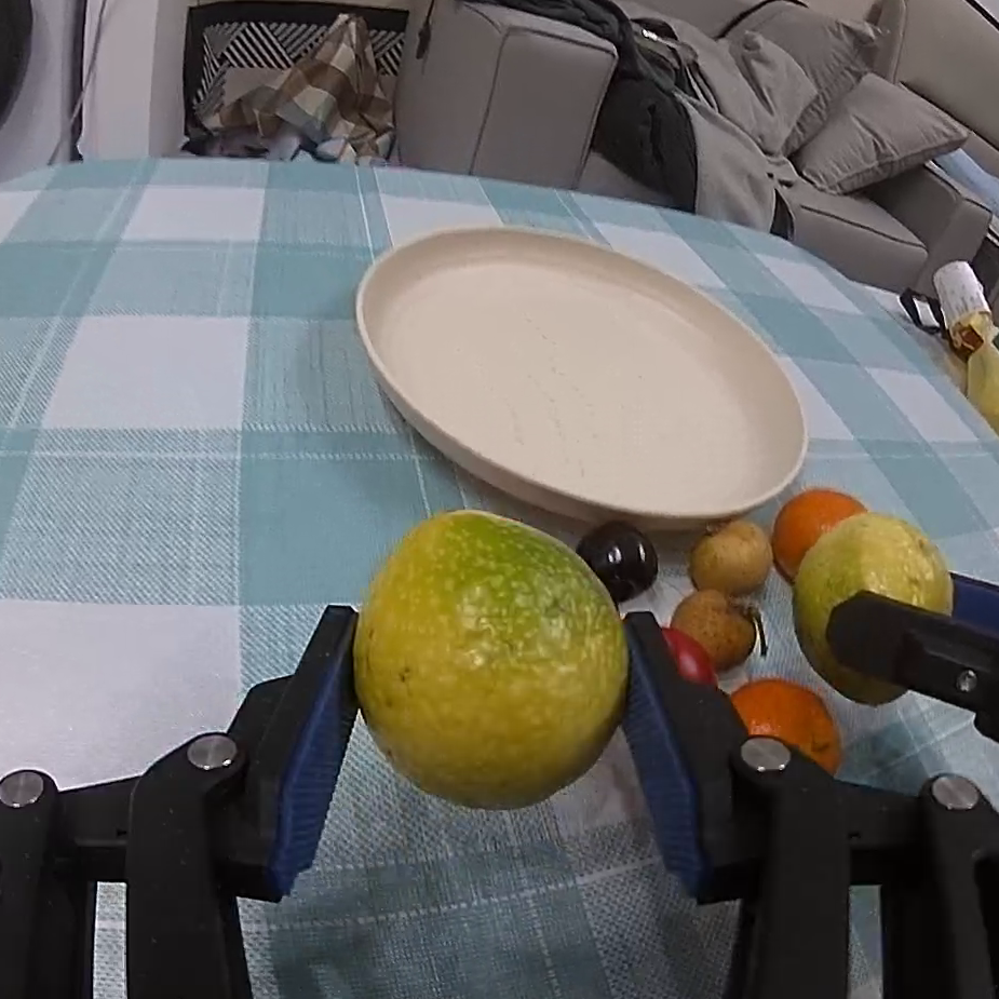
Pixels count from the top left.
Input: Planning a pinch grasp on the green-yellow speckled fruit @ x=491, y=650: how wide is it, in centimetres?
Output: ~4.5cm
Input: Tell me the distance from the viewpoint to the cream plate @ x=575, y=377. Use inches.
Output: ~11.3in
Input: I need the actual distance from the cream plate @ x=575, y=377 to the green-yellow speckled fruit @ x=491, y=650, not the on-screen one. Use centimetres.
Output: ~20.7cm
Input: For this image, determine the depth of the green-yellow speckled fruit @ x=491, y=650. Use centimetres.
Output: ~9.3cm
